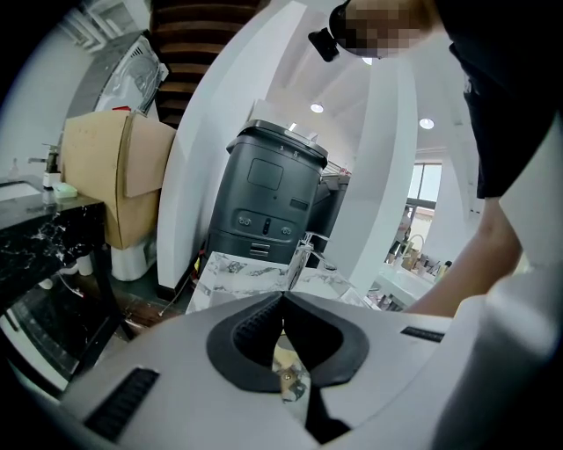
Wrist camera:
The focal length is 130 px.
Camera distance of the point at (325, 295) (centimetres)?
38.6 centimetres, roughly.

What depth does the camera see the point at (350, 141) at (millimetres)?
It's roughly 4361 millimetres from the lens.

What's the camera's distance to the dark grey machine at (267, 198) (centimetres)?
That's 64.8 centimetres.

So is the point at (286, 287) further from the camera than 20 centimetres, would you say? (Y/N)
Y.

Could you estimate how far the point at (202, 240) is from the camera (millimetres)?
Approximately 1038 millimetres.

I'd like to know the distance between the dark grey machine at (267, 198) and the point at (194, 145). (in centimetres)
That's roughly 41.1 centimetres.

